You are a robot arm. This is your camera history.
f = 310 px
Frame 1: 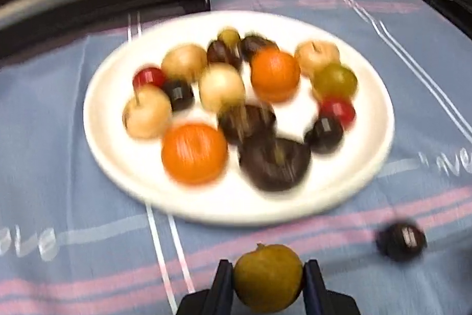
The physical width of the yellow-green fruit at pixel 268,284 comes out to 26 millimetres.
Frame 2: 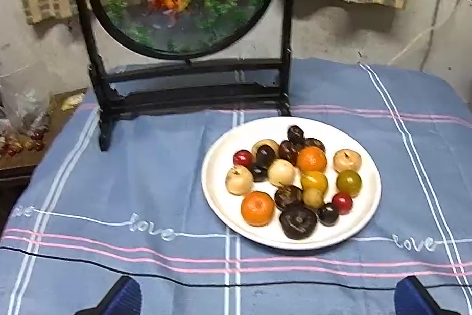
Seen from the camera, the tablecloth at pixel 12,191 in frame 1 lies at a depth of 195 millimetres.
